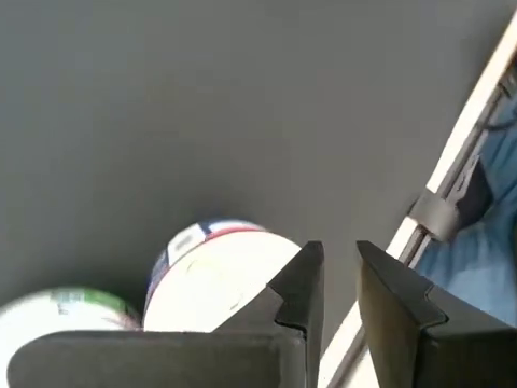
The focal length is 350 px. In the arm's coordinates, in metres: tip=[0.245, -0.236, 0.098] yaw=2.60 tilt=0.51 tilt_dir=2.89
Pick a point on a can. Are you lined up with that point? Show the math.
Can: at (217, 278)
Where the gripper would land: (237, 198)
Offset right in the picture ~ -0.023 m
Offset up in the picture ~ -0.026 m
Picture right, in the arm's axes = (cos(yaw), sin(yaw)) = (cos(2.60), sin(2.60)) = (-0.857, 0.516)
Picture up, in the arm's axes = (-sin(yaw), cos(yaw)) = (-0.516, -0.857)
Move = offset right * picture right + offset up * picture up = -0.023 * (-0.857, 0.516) + (-0.026) * (-0.516, -0.857) = (0.033, 0.010) m
Target = tip + move = (0.245, -0.236) + (0.033, 0.010) = (0.278, -0.226) m
Distance to move = sqrt(0.033**2 + 0.010**2) = 0.034 m
Lined up (within 0.02 m)? 0.034 >= 0.02, so no
